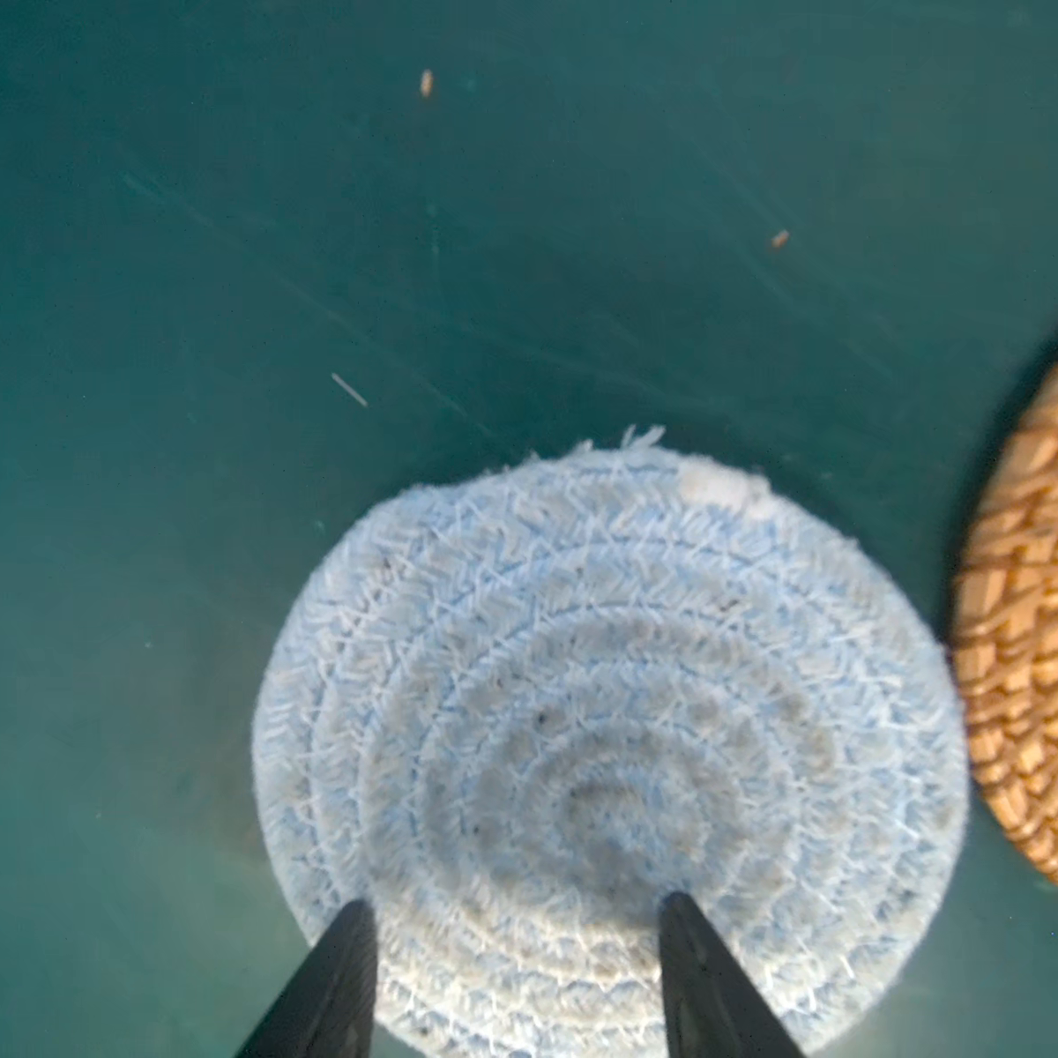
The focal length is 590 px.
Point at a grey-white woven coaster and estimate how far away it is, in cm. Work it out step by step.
Location: (614, 733)
Edges: (251, 744), (964, 744)
Size in pixels = 964 - 251 = 713 px
Physical size ≈ 10.5 cm
Depth = focal length * physical size / size in pixels = 590 * 10.5 / 713 = 8.7 cm
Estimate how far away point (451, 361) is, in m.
0.083
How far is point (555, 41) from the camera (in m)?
0.075
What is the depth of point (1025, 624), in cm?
8.5
